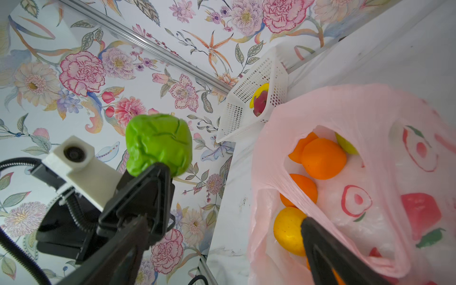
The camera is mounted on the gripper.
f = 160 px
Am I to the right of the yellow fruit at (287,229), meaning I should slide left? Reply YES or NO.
NO.

